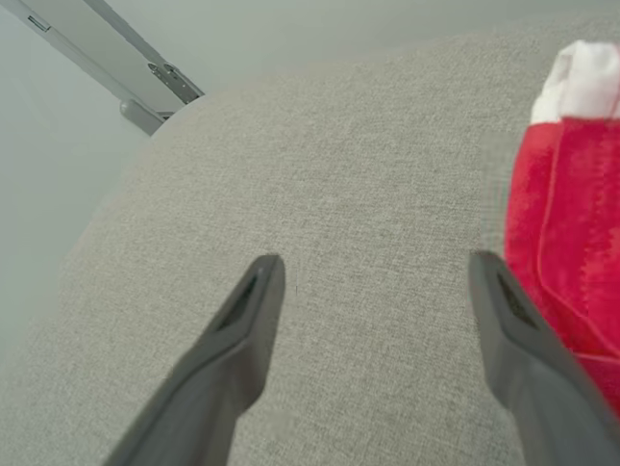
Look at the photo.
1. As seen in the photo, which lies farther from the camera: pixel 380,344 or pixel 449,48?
I think pixel 449,48.
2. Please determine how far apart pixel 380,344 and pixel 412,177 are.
Close to 9 cm.
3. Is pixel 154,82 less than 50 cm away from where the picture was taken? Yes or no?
no
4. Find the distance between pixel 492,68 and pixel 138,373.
It comes to 26 cm.
